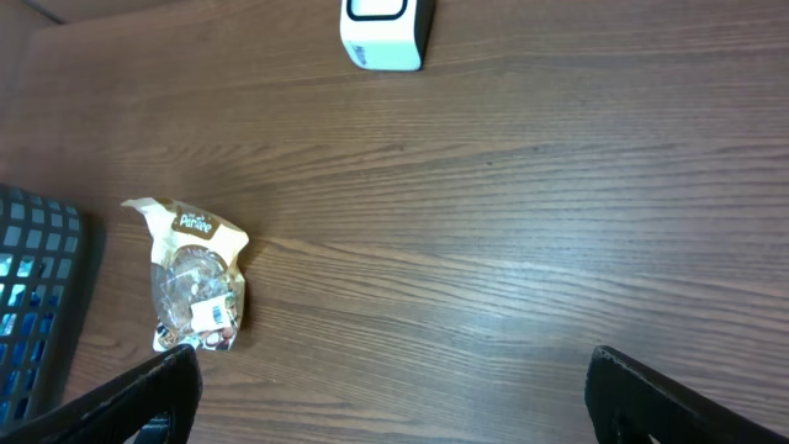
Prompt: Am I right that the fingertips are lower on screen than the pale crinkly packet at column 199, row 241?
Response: Yes.

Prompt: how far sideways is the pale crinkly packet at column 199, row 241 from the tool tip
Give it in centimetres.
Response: 22 cm to the left.

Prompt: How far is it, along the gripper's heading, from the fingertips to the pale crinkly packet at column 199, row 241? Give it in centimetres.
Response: Roughly 33 cm.

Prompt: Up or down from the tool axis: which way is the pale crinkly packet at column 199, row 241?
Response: Down.

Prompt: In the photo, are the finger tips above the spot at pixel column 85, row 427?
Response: Yes.

